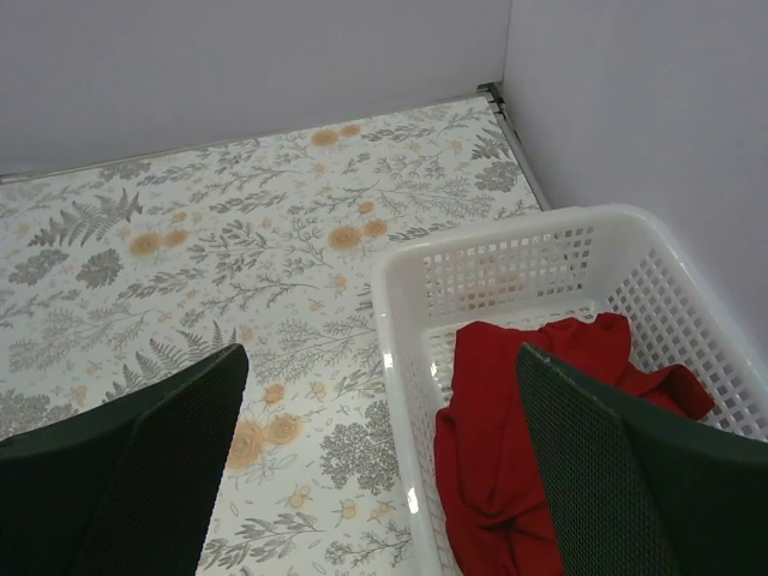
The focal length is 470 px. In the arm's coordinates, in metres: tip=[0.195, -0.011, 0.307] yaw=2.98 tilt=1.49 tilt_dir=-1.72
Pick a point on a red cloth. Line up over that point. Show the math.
Red cloth: at (489, 485)
Where the gripper would land: (412, 494)
Gap right in the image ≈ 0.055 m
Gap up in the image ≈ 0.015 m
Image right, in the arm's axes = (cos(yaw), sin(yaw)) = (cos(2.98), sin(2.98)) = (-0.987, 0.161)
Image up, in the arm's axes = (-sin(yaw), cos(yaw)) = (-0.161, -0.987)
Move = gap right × image right + gap up × image up = 0.055 × (-0.987, 0.161) + 0.015 × (-0.161, -0.987) = (-0.057, -0.006) m
New position = tip + move = (0.195, -0.011) + (-0.057, -0.006) = (0.138, -0.017) m
Length of the move = √((-0.057)² + (-0.006)²) = 0.057 m
Already lined up (within 0.02 m)? 0.057 ≥ 0.02, so no
